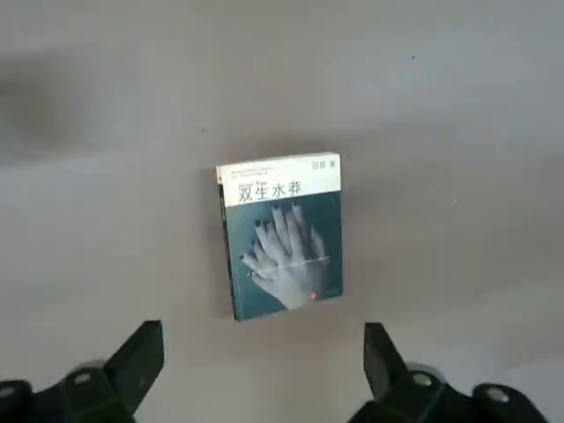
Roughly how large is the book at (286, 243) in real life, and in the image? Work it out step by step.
True span ≈ 21.2 cm
Endpoints: (277, 158), (294, 308)
Apparent span = √((294 - 277)² + (308 - 158)²) = 151 px
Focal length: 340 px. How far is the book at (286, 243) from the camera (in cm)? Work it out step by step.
Depth = focal length · true span / apparent span = 340 · 21.2 / 151 = 47.7 cm
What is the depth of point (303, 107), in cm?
45.1
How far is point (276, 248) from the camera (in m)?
0.459
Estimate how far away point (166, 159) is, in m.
0.430
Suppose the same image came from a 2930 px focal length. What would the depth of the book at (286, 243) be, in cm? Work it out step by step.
Depth = focal length · true span / apparent span = 2930 · 21.2 / 151 = 411.4 cm
